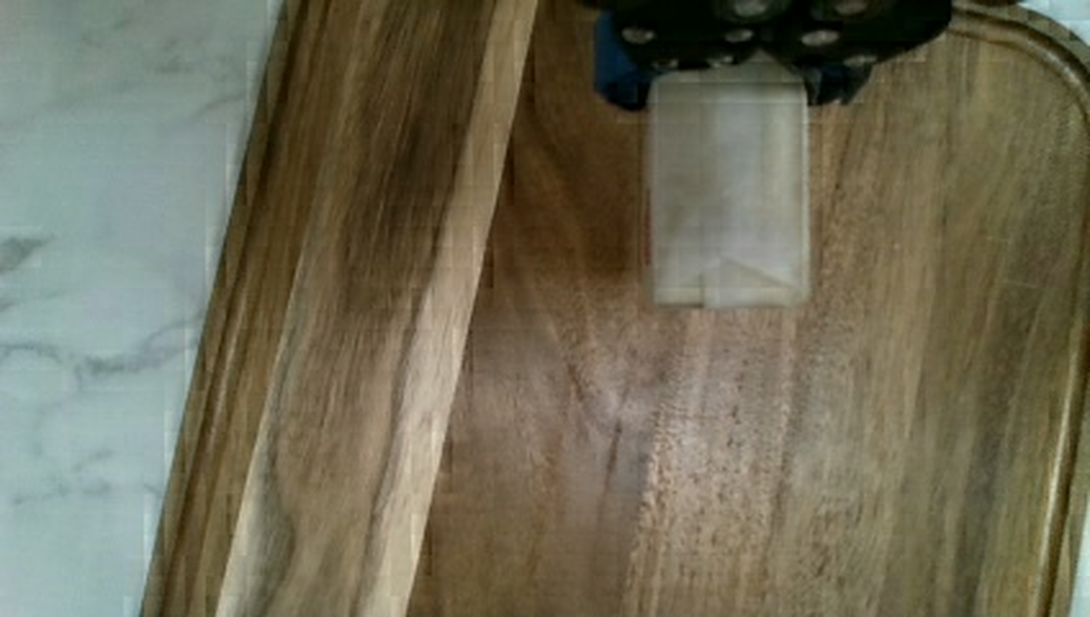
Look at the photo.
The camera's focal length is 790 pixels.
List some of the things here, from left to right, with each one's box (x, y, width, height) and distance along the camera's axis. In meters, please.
brown wooden cutting board: [141, 0, 396, 617]; 0.283 m
brown wooden cutting board: [411, 0, 679, 617]; 0.282 m

